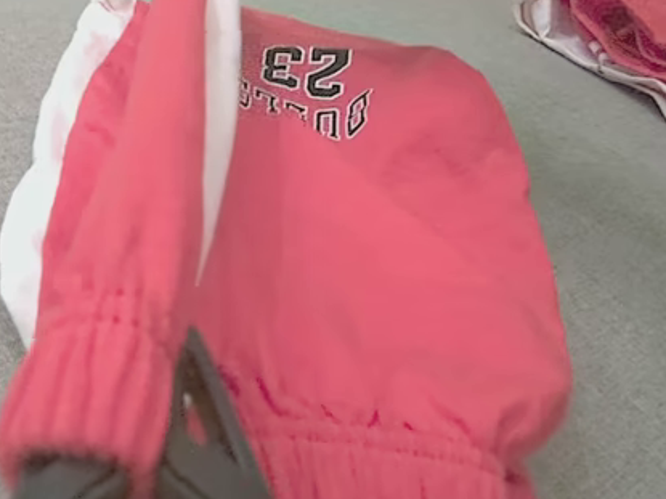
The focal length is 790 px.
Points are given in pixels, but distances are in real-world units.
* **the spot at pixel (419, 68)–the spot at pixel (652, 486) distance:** 165 mm.
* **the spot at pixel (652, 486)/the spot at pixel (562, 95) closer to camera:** The spot at pixel (652, 486).
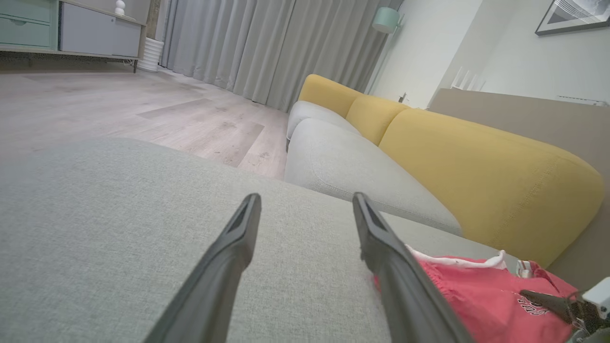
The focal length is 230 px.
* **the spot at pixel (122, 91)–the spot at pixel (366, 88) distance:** 2991 mm.
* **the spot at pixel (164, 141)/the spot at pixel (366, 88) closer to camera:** The spot at pixel (164, 141).
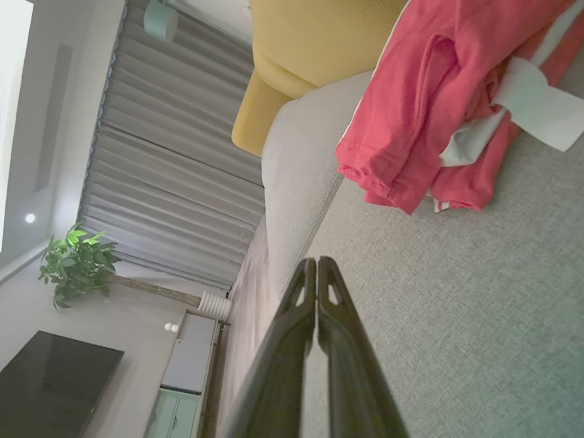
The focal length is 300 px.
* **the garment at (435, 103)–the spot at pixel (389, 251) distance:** 110 mm.
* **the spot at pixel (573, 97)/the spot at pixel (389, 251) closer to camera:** The spot at pixel (573, 97).
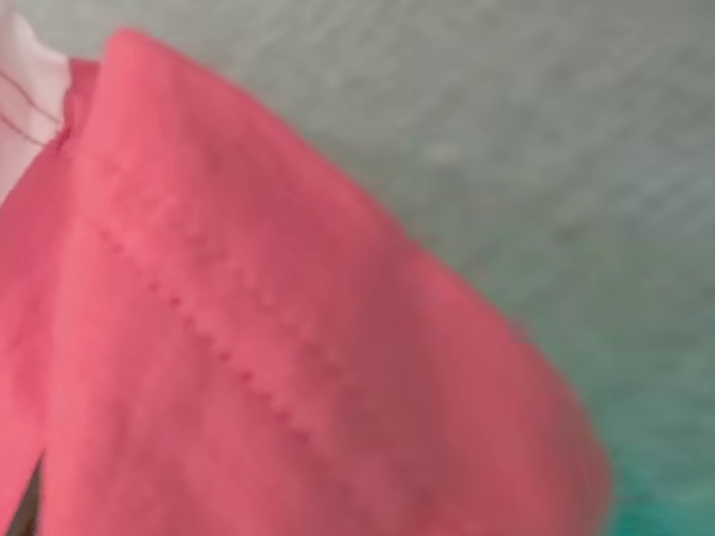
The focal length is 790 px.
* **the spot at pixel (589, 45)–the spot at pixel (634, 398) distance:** 46 mm.
